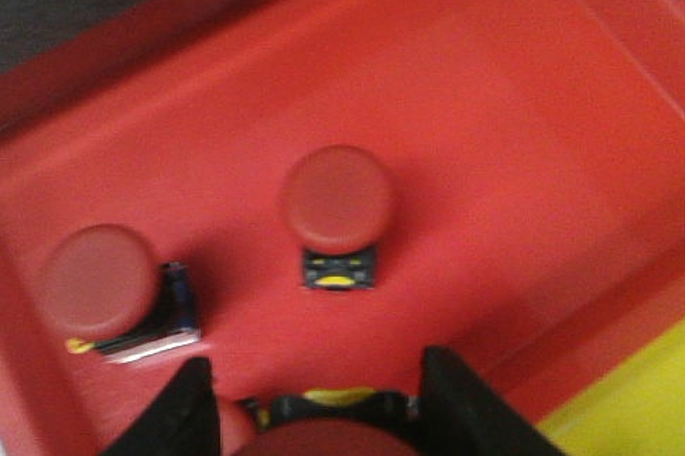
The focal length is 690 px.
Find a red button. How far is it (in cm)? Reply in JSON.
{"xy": [336, 198], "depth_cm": 23.5}
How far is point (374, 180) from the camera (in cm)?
23.6
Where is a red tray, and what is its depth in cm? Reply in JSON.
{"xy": [562, 113], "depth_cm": 31.9}
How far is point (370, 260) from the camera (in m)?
0.265
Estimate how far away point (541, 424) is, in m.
0.275
